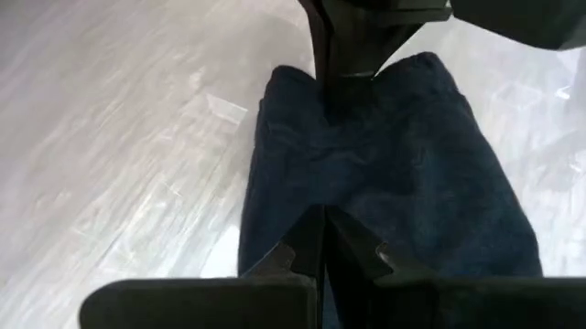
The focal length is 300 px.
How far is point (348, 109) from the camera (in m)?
0.20
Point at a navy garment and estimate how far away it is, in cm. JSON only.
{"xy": [399, 164], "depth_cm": 19.1}
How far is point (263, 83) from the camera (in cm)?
20.1
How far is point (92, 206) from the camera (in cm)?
16.4
